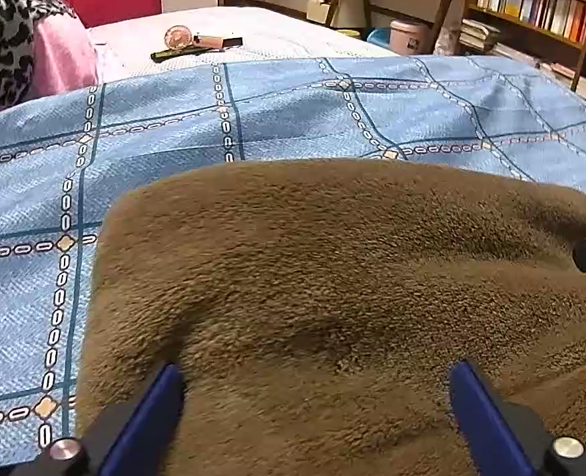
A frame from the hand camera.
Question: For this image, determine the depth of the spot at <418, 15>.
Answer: About 258.9 centimeters

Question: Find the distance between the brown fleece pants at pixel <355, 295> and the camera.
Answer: About 12.0 centimeters

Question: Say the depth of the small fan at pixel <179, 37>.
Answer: About 121.8 centimeters

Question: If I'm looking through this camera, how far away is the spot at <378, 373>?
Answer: About 11.0 centimeters

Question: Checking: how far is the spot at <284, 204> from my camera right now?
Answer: About 13.7 centimeters

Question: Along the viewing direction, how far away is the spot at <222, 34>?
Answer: About 147.7 centimeters

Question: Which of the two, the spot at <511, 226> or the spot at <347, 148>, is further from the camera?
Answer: The spot at <347, 148>

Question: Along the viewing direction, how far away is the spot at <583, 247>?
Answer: About 15.9 centimeters

